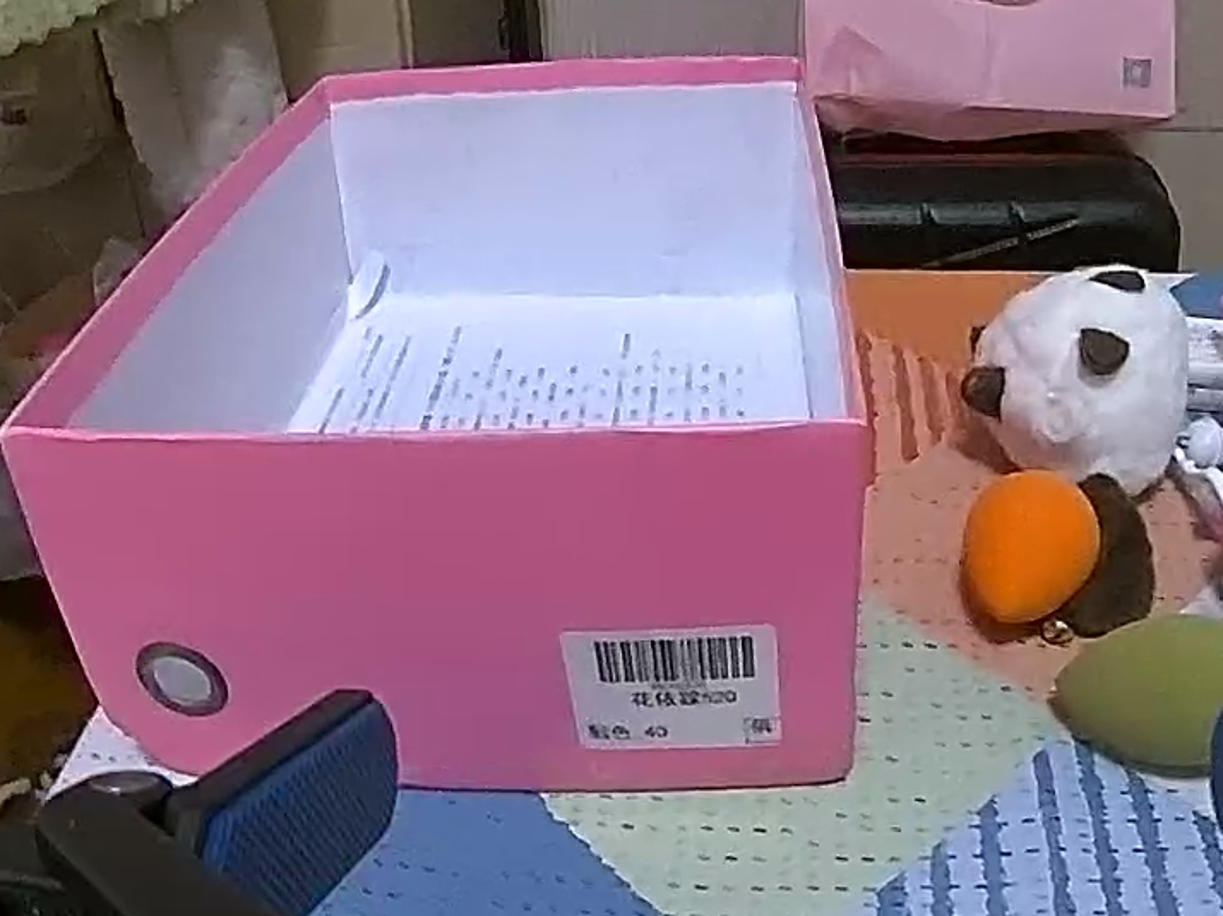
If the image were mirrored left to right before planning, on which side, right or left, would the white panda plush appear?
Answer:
Left.
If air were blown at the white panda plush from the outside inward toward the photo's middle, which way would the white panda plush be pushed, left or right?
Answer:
Left.
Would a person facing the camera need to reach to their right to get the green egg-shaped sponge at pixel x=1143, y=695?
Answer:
No.
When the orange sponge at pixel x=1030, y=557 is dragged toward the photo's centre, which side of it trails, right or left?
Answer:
Right.
